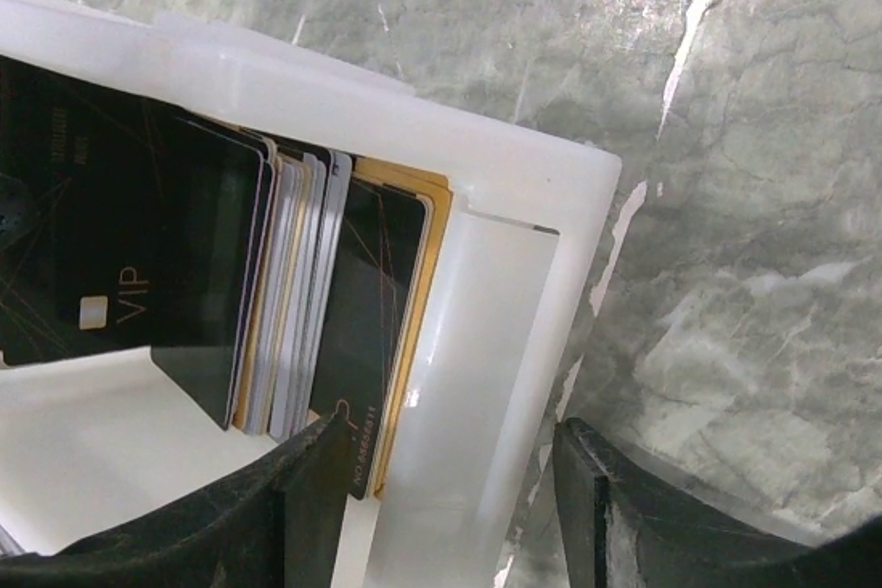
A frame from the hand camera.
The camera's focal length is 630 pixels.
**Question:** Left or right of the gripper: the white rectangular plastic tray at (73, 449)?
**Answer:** left

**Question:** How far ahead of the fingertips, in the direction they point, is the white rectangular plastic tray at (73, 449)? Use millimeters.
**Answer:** ~11 millimeters

